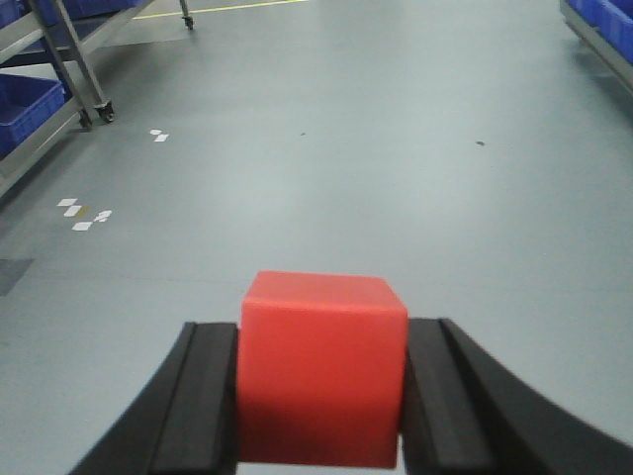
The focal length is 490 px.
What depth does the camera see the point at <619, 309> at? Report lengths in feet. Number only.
4.0
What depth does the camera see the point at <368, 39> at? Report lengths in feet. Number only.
9.5
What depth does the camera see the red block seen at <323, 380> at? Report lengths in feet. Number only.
0.4
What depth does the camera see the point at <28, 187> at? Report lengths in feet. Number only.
7.0
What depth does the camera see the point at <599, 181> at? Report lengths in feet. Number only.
5.2
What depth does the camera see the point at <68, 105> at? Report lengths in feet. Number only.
7.6
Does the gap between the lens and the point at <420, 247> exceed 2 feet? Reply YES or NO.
YES.
